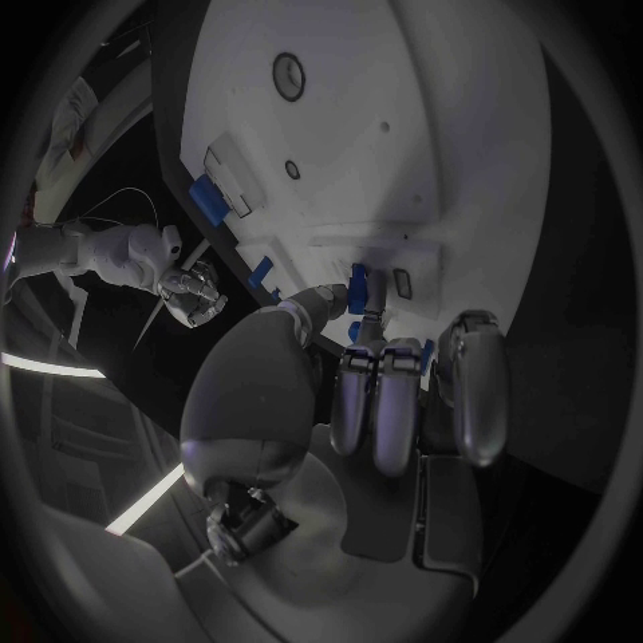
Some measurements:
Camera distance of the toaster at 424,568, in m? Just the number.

Not in the image

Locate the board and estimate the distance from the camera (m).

389,135, 0.058 m

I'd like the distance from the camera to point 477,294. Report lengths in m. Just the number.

0.088

